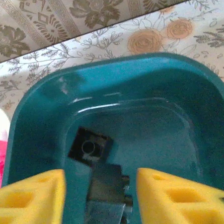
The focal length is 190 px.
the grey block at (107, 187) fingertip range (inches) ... 0.2
